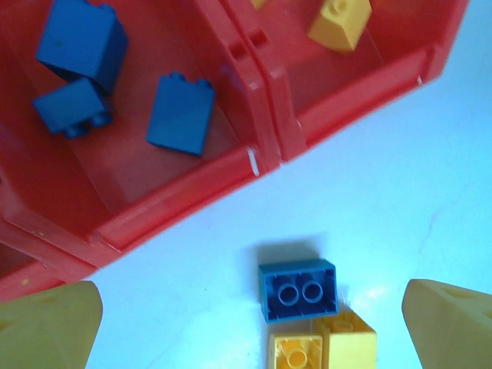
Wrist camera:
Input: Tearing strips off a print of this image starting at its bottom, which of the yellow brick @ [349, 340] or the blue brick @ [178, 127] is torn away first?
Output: The yellow brick.
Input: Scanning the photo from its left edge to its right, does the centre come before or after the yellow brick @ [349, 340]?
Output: Before.
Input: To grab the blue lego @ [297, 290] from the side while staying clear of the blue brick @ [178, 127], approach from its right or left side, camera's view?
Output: Right.
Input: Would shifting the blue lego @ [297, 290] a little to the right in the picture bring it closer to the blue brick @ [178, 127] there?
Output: No.
